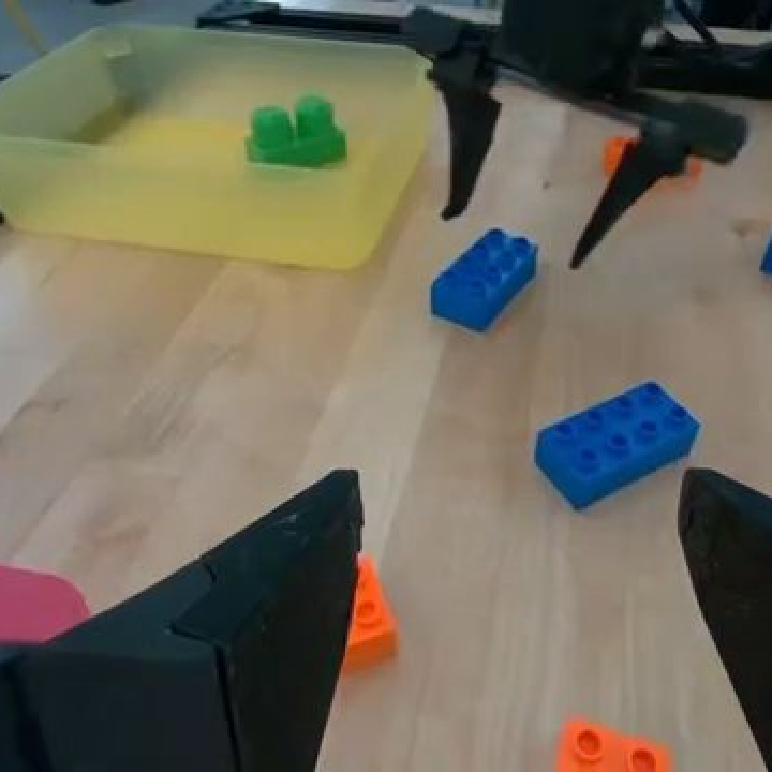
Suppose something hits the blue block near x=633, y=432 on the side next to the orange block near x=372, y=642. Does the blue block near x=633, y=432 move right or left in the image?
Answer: right
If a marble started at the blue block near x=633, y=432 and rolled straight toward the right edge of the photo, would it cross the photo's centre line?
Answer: no
